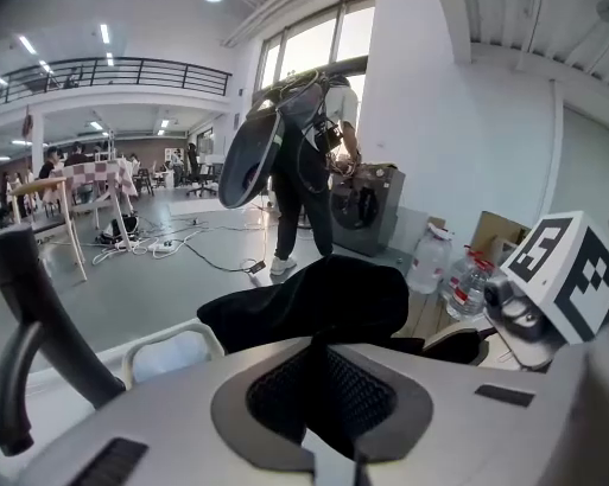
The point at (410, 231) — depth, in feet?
Maybe 6.1 ft.
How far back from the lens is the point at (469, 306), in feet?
About 3.5 ft.
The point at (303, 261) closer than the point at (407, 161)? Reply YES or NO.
YES
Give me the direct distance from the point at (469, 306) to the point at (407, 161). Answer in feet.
Somewhere around 5.6 ft.
